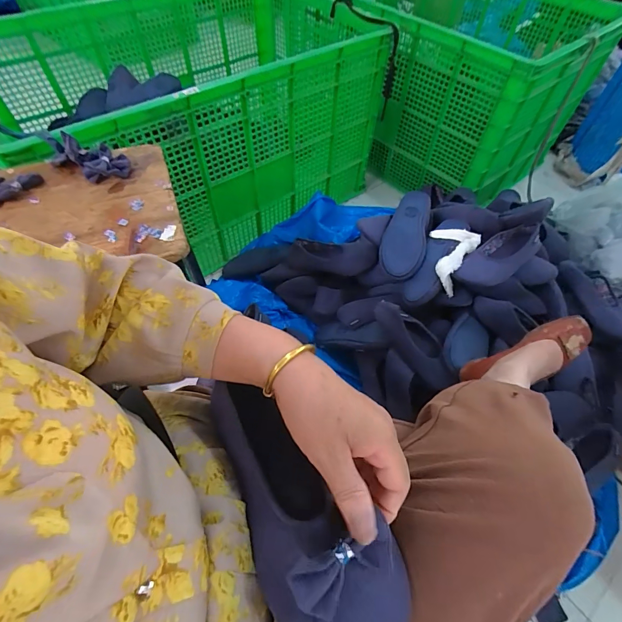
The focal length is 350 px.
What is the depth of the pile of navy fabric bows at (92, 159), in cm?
58.9
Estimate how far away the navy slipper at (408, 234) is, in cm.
83.4
